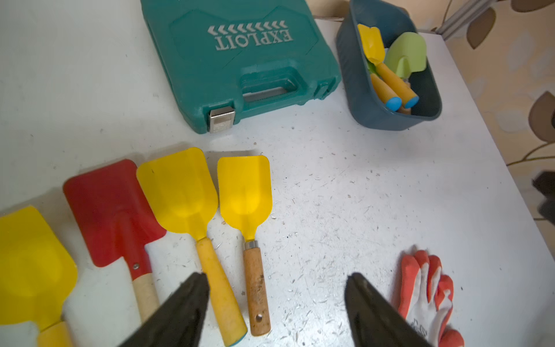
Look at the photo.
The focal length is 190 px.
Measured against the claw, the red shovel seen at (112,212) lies left.
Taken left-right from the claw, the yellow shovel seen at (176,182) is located 12 centimeters left.
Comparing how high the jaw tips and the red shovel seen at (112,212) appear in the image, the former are lower.
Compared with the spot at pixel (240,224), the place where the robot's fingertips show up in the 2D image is lower.
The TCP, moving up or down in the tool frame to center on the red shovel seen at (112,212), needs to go 4 centimeters down.
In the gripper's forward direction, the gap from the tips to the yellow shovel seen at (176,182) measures 14 centimeters.
